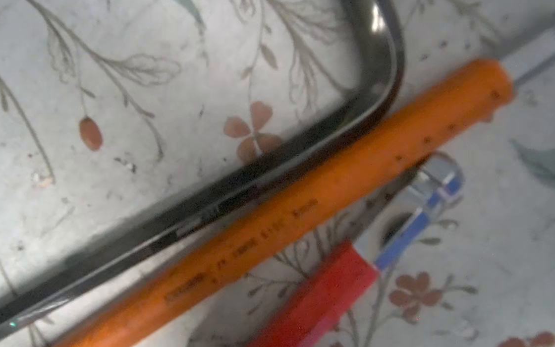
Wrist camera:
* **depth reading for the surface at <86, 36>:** 7.8 centimetres
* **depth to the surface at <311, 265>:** 9.0 centimetres
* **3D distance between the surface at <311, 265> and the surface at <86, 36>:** 7.9 centimetres
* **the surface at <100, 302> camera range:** 8.9 centimetres
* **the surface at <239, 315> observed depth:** 9.2 centimetres
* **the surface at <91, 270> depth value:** 8.7 centimetres
